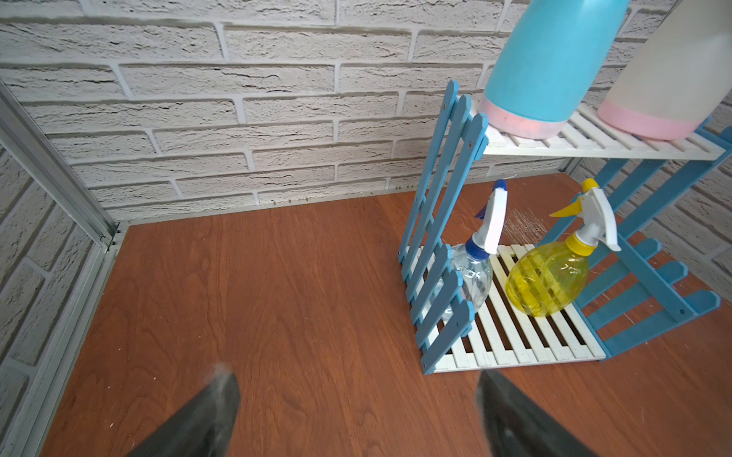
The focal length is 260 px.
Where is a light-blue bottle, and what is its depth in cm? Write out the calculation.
Pixel: (560, 42)
Edges: (510, 36), (593, 79)
Apparent span = √((593 − 510)² + (79 − 36)²) = 93 px
Physical span ≈ 7.7 cm
Distance from the camera = focal length × physical span ÷ apparent span = 260 × 7.7 ÷ 93 = 21.5 cm
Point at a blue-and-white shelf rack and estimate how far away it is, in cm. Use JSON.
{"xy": [588, 138], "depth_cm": 27.2}
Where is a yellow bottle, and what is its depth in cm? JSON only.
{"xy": [547, 278], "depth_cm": 38.5}
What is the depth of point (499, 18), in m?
0.465
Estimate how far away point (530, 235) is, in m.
0.570
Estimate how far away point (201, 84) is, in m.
0.406
